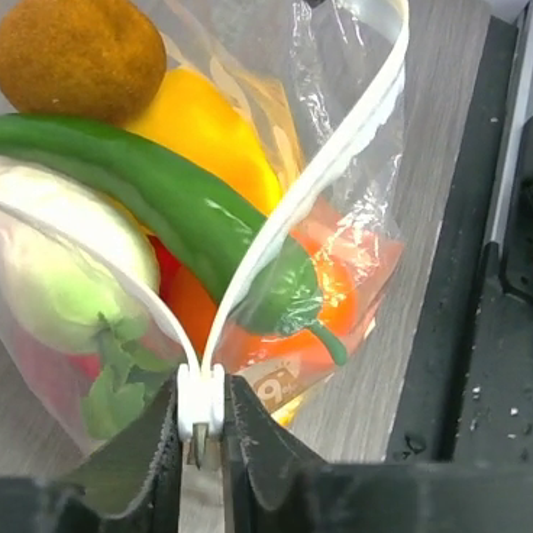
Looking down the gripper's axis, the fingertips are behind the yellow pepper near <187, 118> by 12.9 centimeters.
